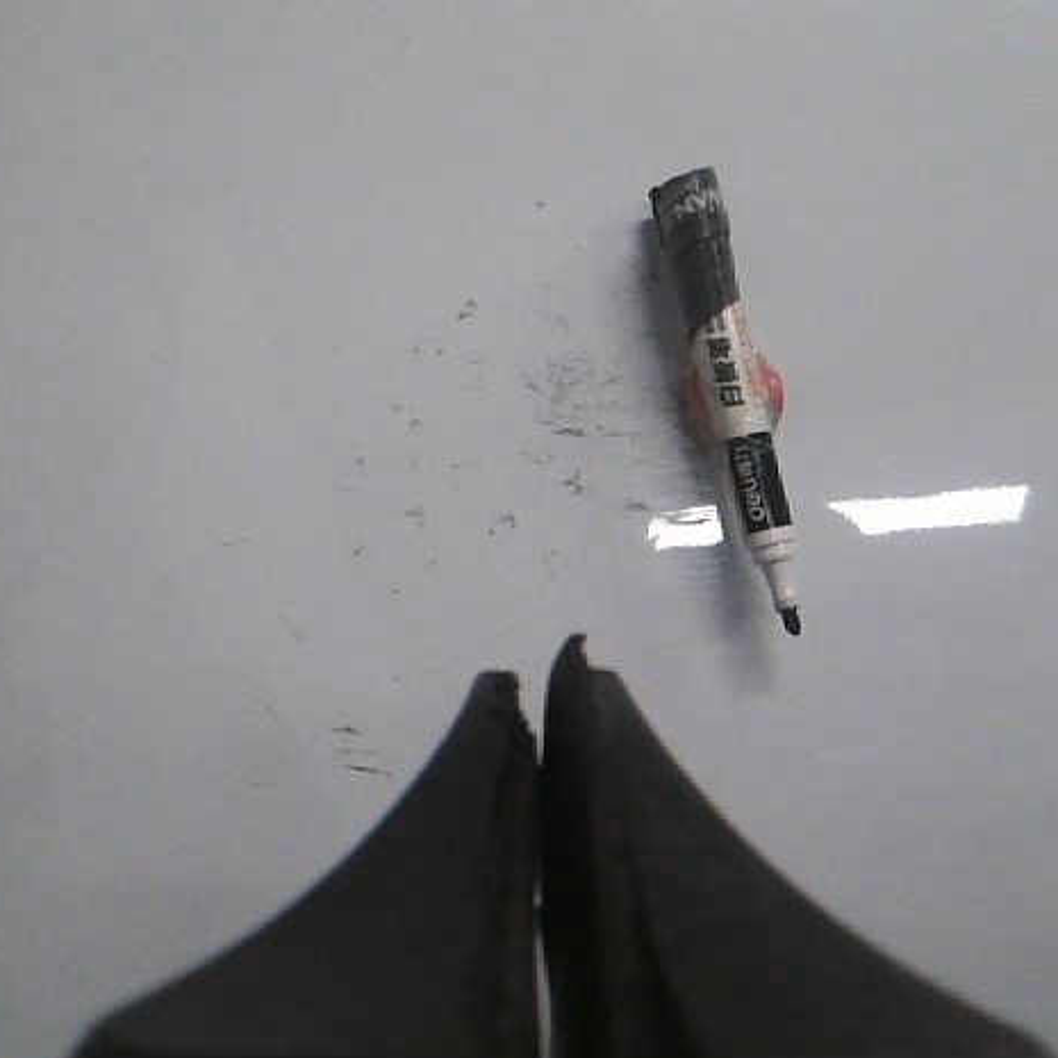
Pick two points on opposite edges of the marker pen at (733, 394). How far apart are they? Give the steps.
Actual size ≈ 13.1 cm
Opposite edges: (668, 183), (798, 605)
Apparent size = √((798 - 668)² + (605 - 183)²) = 442 px
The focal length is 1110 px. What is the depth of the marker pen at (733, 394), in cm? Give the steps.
Depth = focal length · actual size / apparent size = 1110 · 13.1 / 442 = 32.9 cm
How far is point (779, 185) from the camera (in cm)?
35.6
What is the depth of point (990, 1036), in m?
0.060
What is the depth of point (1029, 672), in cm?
33.5
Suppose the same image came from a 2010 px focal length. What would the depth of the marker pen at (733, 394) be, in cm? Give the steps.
Depth = focal length · actual size / apparent size = 2010 · 13.1 / 442 = 59.6 cm
